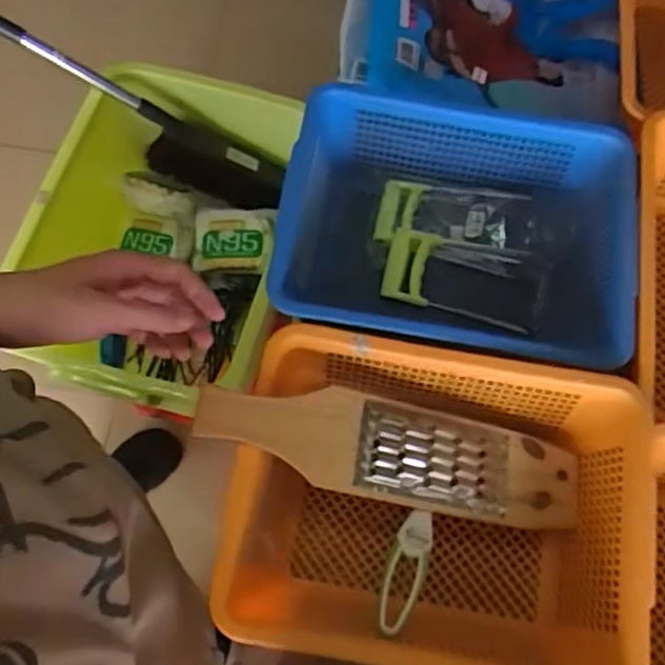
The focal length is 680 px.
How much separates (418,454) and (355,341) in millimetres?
123

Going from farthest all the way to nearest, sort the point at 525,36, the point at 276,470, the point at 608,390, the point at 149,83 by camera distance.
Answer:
the point at 149,83
the point at 525,36
the point at 276,470
the point at 608,390

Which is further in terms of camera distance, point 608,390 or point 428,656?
point 608,390

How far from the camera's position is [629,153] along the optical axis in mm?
773

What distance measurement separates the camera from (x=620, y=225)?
781 millimetres

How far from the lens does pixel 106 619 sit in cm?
40.2

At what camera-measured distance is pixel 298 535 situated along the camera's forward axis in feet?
2.36

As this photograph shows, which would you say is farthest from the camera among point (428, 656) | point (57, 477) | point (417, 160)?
point (417, 160)

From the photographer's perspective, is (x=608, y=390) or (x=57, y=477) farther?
(x=608, y=390)

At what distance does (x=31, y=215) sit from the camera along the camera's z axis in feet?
3.33

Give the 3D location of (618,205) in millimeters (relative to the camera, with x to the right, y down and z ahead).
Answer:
(328, -145, 784)

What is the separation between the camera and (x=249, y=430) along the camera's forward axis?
2.013 feet

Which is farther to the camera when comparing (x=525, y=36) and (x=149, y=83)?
(x=149, y=83)

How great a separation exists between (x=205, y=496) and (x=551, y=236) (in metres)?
1.01

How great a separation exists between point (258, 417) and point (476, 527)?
0.28m

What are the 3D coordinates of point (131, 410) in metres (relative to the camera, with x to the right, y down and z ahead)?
(-0.452, 0.176, 1.533)

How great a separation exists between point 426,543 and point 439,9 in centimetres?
67.8

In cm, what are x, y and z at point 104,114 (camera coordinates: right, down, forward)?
(-36.6, -35.1, 109.8)

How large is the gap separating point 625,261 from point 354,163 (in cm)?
33.9

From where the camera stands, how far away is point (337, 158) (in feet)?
2.78

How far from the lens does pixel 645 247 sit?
74.7 centimetres

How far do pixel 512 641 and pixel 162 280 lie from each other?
18.09 inches

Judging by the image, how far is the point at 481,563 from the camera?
0.71 metres
